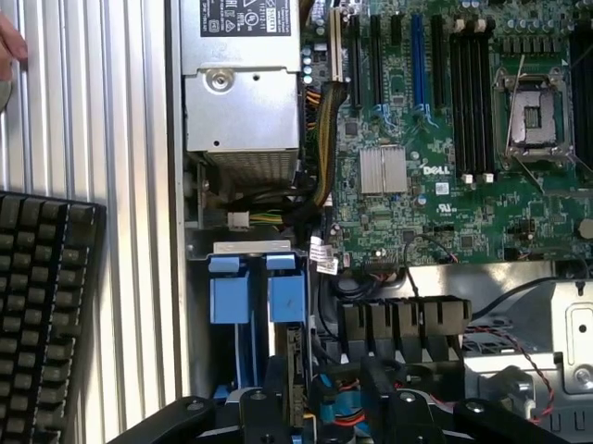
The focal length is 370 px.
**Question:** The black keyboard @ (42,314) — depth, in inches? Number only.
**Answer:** 12.7

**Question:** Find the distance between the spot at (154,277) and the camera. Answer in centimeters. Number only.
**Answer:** 36.5

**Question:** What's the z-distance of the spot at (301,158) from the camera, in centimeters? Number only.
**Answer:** 34.4

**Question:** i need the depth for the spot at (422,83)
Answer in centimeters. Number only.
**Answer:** 34.3

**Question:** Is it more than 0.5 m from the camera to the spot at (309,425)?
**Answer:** No

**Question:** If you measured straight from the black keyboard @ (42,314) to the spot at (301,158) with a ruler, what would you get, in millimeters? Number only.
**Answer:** 273

